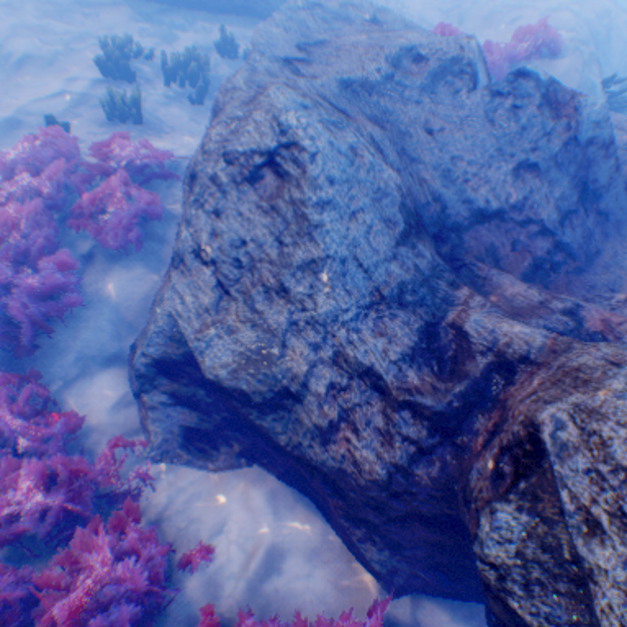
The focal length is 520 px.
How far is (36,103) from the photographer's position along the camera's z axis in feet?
38.0

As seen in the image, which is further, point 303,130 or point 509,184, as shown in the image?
point 509,184

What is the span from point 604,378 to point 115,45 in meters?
13.6

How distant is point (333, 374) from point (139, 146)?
6.30 metres

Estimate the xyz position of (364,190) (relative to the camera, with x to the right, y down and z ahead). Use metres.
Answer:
(0.59, -1.34, 5.75)

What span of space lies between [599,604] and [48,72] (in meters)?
13.7

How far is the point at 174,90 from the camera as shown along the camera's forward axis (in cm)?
1271

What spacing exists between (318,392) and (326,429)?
38 centimetres

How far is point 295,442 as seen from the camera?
5519 millimetres

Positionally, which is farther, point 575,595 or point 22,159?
point 22,159

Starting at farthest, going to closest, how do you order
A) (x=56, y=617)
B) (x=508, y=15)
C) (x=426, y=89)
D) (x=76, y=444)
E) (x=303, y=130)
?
(x=508, y=15) → (x=426, y=89) → (x=76, y=444) → (x=303, y=130) → (x=56, y=617)

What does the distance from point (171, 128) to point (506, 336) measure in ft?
30.7

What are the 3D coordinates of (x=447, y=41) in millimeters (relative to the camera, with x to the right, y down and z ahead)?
(2114, -4205, 8005)

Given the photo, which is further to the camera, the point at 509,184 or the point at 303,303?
the point at 509,184

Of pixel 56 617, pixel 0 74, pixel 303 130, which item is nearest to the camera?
pixel 56 617

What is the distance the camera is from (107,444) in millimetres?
6816

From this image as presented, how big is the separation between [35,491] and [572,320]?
6110 mm

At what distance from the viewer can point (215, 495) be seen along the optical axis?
6.32 metres

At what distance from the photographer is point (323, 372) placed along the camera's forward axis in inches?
207

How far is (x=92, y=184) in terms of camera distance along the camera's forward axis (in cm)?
936

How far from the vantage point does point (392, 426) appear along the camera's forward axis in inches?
190

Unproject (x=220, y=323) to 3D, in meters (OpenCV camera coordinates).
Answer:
(-1.01, 0.12, 6.03)

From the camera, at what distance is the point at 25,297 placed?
752 centimetres
